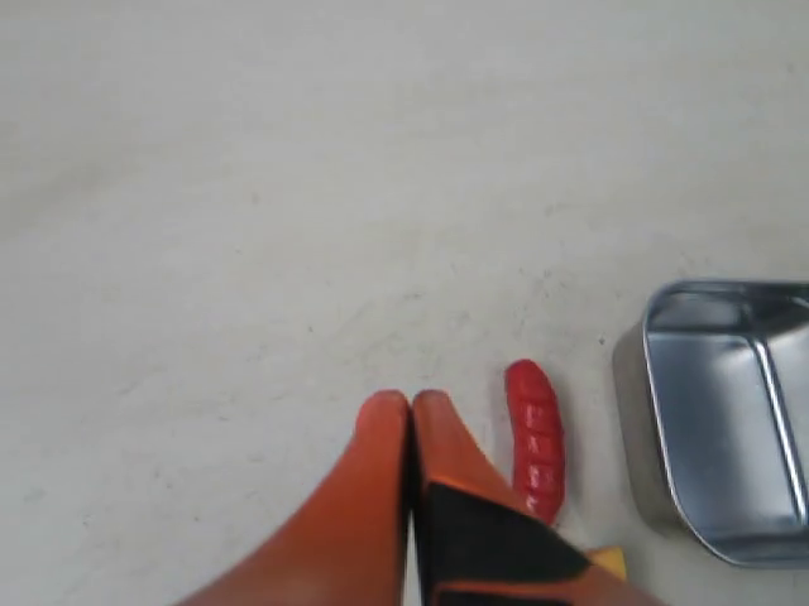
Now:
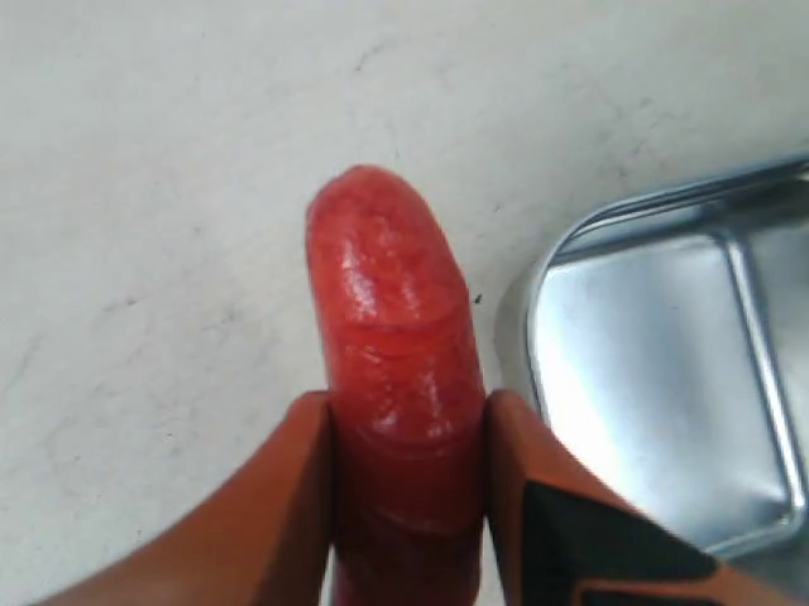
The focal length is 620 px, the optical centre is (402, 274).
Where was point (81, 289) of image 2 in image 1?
[394, 283]
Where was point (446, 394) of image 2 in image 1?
moved
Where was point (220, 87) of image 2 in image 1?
[478, 204]
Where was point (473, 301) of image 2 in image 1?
[598, 341]
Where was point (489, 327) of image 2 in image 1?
[607, 358]
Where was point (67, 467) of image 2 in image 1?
[370, 370]
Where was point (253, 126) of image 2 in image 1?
[491, 225]
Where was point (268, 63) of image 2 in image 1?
[503, 198]
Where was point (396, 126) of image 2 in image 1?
[565, 241]
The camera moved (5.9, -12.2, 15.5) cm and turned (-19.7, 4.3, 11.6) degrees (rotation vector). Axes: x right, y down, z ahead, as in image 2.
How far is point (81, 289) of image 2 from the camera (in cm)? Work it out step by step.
Match in image 1: (394, 283)
Lens distortion: small
Corrected for the turn = (394, 283) rotated by (19.7, -4.3, -11.6) degrees = (325, 70)
Shift in x = 325 - 81 = 244 px
Pixels from centre = 325 - 402 = -77 px
Depth = (focal length * move right - pixels from centre * move ahead) / shift = (620 * 5.9 - (-77) * 15.5) / 244 = (3658 - (-1193.5)) / 244 = 4851.5 / 244 = 19.9 cm
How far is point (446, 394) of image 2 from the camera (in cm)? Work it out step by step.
Match in image 1: it moved, so can't triangulate
Estimated depth: about 10.0 cm
